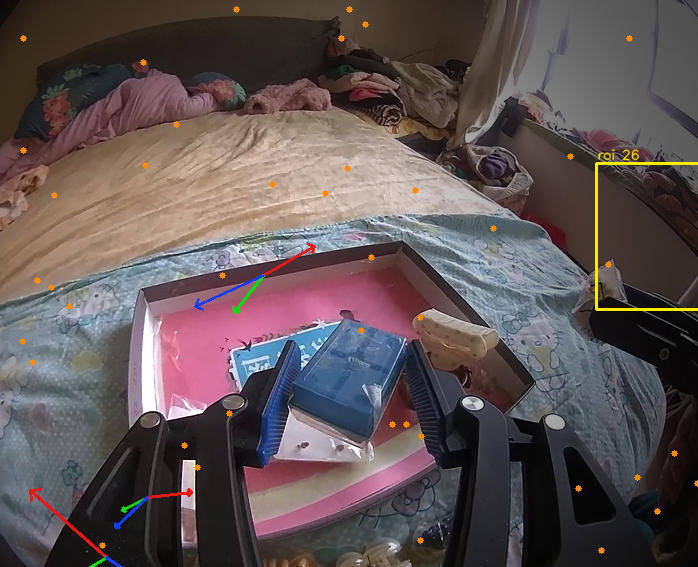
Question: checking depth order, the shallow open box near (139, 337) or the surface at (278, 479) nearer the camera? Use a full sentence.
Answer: In this photo, of the shallow open box near (139, 337) and the surface at (278, 479), the one closer to the camera is the surface at (278, 479).

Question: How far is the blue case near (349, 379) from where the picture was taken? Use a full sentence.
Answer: From the viewpoint of this photo, the blue case near (349, 379) is 92 mm away.

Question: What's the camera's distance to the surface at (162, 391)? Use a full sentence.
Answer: Seen from the camera, the surface at (162, 391) lies at a depth of 189 mm.

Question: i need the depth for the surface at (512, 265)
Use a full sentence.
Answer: The surface at (512, 265) has a depth from the camera of 408 mm.

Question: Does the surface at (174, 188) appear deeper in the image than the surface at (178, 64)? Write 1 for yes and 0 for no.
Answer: 0

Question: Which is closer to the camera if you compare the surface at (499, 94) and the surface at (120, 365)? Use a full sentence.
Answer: In this photo, of the surface at (499, 94) and the surface at (120, 365), the one closer to the camera is the surface at (120, 365).

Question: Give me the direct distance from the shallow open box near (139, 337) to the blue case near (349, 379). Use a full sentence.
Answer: Between the shallow open box near (139, 337) and the blue case near (349, 379), the distance is 206 mm.

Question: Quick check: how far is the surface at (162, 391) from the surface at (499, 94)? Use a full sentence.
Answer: The straight-line distance between the surface at (162, 391) and the surface at (499, 94) is 1895 mm.

